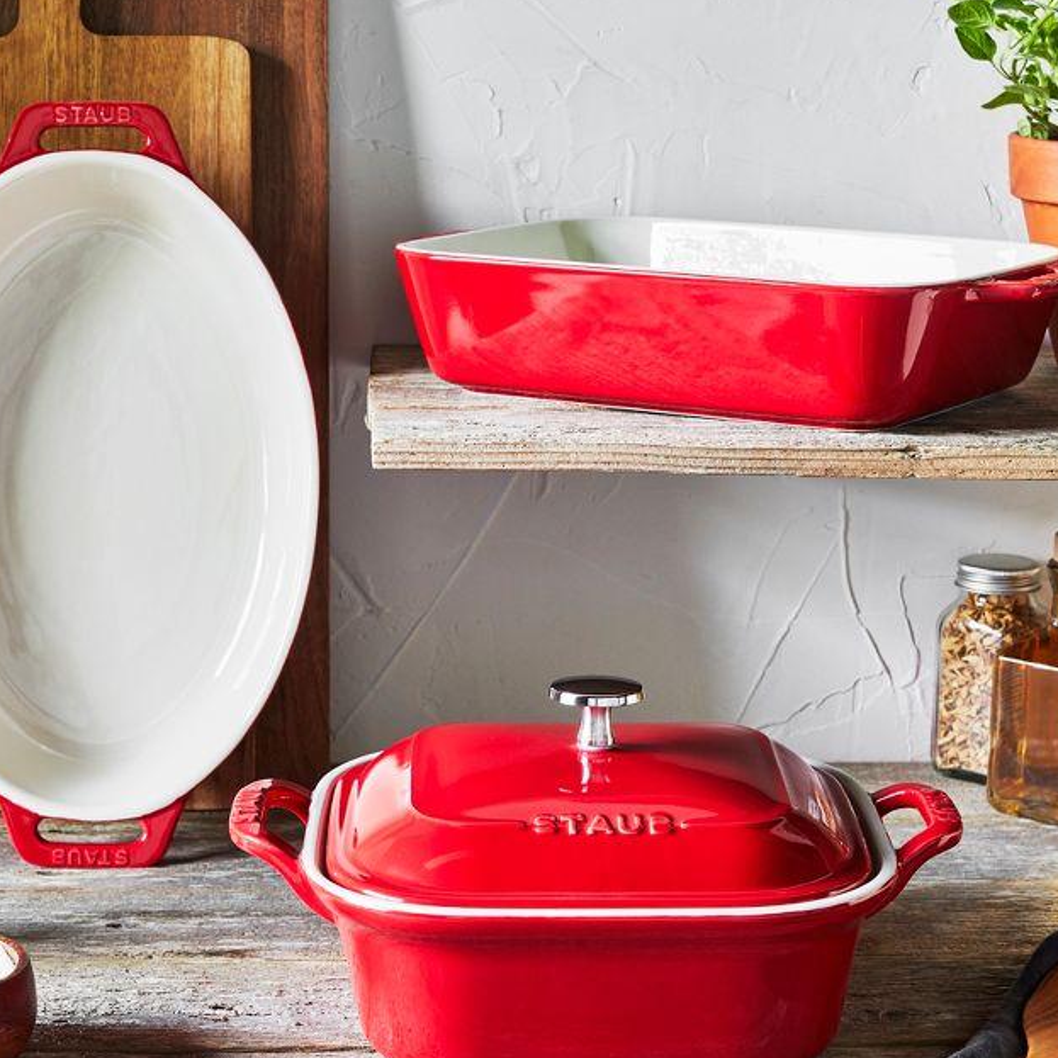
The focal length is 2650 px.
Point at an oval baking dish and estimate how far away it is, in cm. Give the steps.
Position in the image: (92, 483)
Edge pixels: (85, 109), (92, 863)
Span in pixels = √((92 − 85)² + (863 − 109)²) = 754 px
Real span ≈ 35.0 cm
Distance from the camera = focal length × real span / span in pixels = 2650 × 35.0 / 754 = 123.0 cm
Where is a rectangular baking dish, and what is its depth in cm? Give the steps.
Position in the image: (732, 315)
Edge pixels: (411, 304), (1043, 325)
Span in pixels = √((1043 − 411)² + (325 − 304)²) = 632 px
Real span ≈ 26.1 cm
Distance from the camera = focal length × real span / span in pixels = 2650 × 26.1 / 632 = 109.4 cm
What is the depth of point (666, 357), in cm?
108.8
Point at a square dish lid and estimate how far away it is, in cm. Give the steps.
Position in the image: (595, 816)
Edge pixels: (325, 816), (860, 826)
Span in pixels = √((860 − 325)² + (826 − 816)²) = 535 px
Real span ≈ 20.8 cm
Distance from the camera = focal length × real span / span in pixels = 2650 × 20.8 / 535 = 103.0 cm
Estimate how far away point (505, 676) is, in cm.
129.7
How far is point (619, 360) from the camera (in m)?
1.100
